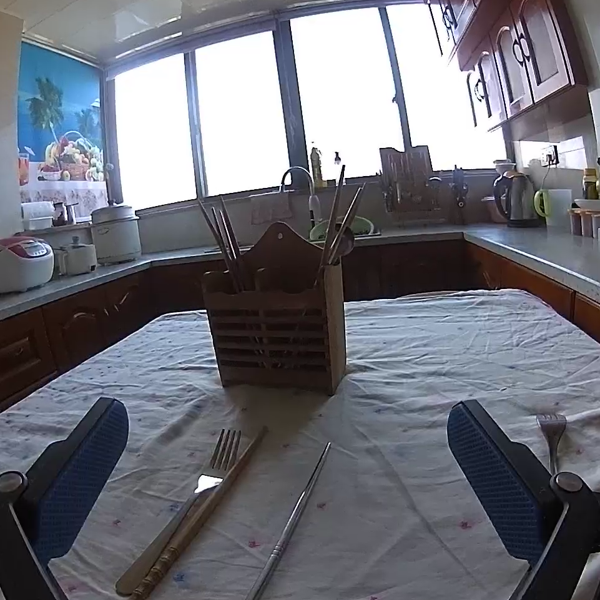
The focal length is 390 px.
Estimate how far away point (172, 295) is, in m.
1.792
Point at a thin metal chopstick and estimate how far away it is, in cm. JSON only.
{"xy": [254, 594], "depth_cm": 16.5}
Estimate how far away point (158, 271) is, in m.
1.781
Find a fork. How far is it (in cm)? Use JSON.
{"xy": [226, 450], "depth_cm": 31.4}
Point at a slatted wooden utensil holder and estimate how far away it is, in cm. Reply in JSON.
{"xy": [282, 332], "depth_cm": 41.2}
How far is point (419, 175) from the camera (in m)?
1.775
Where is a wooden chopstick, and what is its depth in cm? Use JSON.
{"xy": [188, 529], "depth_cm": 21.6}
